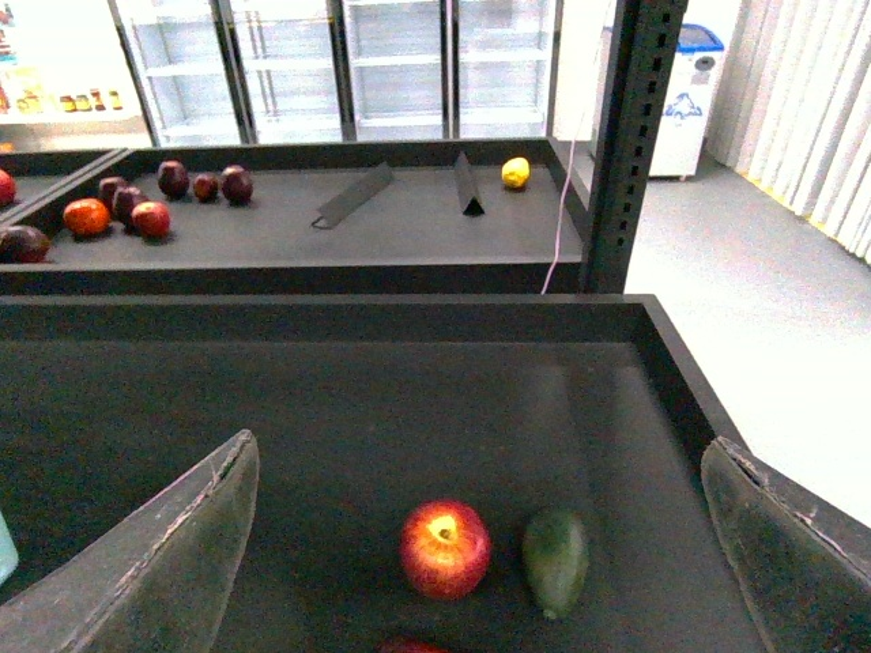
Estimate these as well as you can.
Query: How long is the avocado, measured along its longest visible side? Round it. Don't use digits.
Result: Four inches.
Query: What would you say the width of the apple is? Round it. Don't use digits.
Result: Three inches.
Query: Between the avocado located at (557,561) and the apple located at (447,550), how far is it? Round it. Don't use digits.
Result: Four inches.
